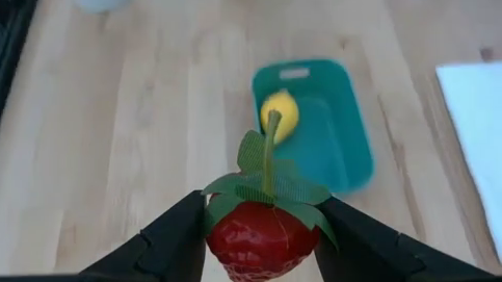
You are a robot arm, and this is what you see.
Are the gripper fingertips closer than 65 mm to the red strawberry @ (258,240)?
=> Yes.
